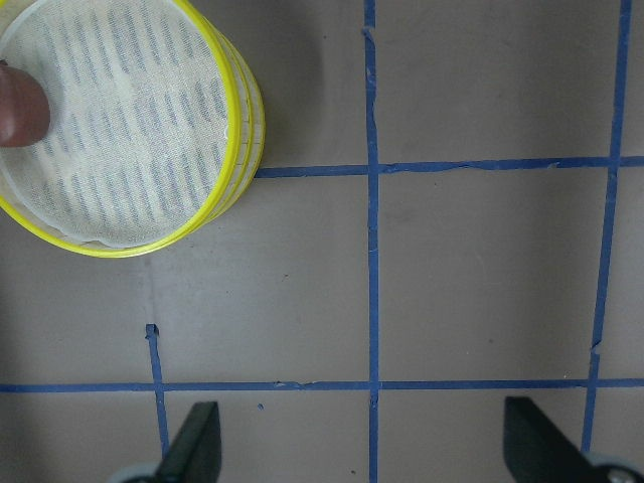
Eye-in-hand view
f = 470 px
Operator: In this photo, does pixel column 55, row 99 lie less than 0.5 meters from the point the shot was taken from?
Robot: Yes
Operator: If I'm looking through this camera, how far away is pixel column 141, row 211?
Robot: 0.394 meters
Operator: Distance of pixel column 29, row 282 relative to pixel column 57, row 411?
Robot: 0.159 meters
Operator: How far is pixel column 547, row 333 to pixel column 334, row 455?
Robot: 0.276 meters
